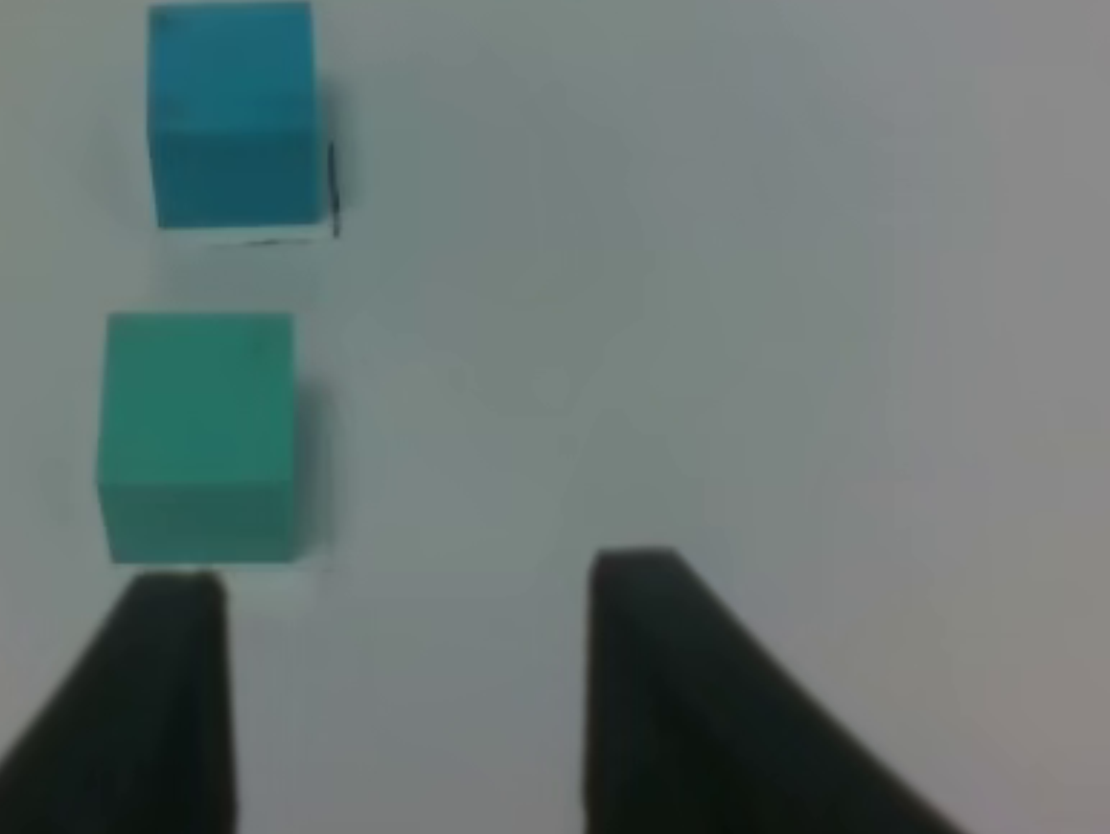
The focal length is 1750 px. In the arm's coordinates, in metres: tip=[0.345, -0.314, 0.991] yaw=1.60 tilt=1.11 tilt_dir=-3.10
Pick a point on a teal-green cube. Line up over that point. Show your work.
Teal-green cube: at (196, 441)
Where the gripper would land: below the picture
Error right in the picture ≈ -0.028 m
Error up in the picture ≈ 0.143 m
Picture right, in the arm's axes = (cos(yaw), sin(yaw)) = (cos(1.60), sin(1.60)) = (-0.029, 1.000)
Picture up, in the arm's axes = (-sin(yaw), cos(yaw)) = (-1.000, -0.029)
Move = error right * picture right + error up * picture up = -0.028 * (-0.029, 1.000) + 0.143 * (-1.000, -0.029) = (-0.142, -0.032) m
Target = tip + move = (0.345, -0.314) + (-0.142, -0.032) = (0.203, -0.346) m
Distance to move = sqrt((-0.142)^2 + (-0.032)^2) = 0.146 m
Lined up before moving (within 0.02 m)? 0.146 >= 0.02, so no
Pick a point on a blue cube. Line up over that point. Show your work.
Blue cube: at (234, 116)
Where the gripper would land: below the picture
Error right in the picture ≈ -0.021 m
Error up in the picture ≈ 0.228 m
Picture right, in the arm's axes = (cos(yaw), sin(yaw)) = (cos(1.60), sin(1.60)) = (-0.029, 1.000)
Picture up, in the arm's axes = (-sin(yaw), cos(yaw)) = (-1.000, -0.029)
Move = error right * picture right + error up * picture up = -0.021 * (-0.029, 1.000) + 0.228 * (-1.000, -0.029) = (-0.227, -0.028) m
Target = tip + move = (0.345, -0.314) + (-0.227, -0.028) = (0.118, -0.342) m
Distance to move = sqrt((-0.227)^2 + (-0.028)^2) = 0.229 m
Lined up before moving (within 0.02 m)? 0.229 >= 0.02, so no
